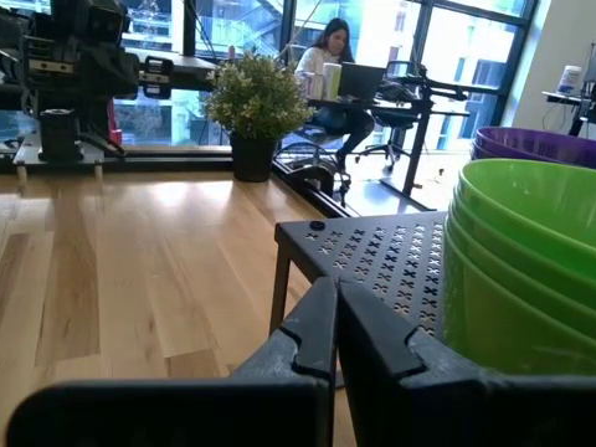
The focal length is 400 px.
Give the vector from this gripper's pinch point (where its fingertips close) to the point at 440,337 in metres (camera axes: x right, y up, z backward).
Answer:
(0.041, -0.023, -0.038)

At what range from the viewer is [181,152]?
795 mm

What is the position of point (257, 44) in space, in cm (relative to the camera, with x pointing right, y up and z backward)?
(-35.3, 157.5, -351.2)

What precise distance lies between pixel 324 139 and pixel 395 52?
4.640 ft

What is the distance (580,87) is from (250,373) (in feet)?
13.47

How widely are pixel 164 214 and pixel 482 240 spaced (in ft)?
1.63

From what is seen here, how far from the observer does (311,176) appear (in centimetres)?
72.3

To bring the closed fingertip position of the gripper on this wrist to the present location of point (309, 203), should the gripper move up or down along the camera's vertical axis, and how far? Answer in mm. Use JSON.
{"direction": "up", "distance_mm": 53}

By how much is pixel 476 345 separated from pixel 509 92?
5.63 metres

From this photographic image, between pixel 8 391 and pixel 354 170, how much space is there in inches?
149.64

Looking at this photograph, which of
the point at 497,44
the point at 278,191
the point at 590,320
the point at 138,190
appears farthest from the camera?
the point at 497,44

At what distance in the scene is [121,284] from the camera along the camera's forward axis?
38.8 cm

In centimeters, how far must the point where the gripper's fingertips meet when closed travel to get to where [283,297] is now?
13.4

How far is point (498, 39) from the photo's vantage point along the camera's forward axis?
452.9cm

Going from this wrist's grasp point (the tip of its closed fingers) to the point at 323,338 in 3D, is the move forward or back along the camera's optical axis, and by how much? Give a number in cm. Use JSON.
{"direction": "back", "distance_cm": 3.9}

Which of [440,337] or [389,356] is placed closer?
[389,356]

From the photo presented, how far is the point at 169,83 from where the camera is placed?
0.57m

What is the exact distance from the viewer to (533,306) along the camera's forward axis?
102 millimetres

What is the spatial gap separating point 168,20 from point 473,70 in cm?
334.5

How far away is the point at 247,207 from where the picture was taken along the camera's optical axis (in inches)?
24.04

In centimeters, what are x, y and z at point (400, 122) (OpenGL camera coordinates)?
(86.4, 85.2, -337.4)

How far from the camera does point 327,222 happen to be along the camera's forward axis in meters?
0.25

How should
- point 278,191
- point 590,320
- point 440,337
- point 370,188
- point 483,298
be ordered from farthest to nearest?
point 370,188
point 278,191
point 440,337
point 483,298
point 590,320

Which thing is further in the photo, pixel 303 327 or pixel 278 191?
pixel 278 191

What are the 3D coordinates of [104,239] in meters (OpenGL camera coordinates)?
(-0.227, -0.018, -0.470)

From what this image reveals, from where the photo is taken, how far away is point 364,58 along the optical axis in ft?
12.91
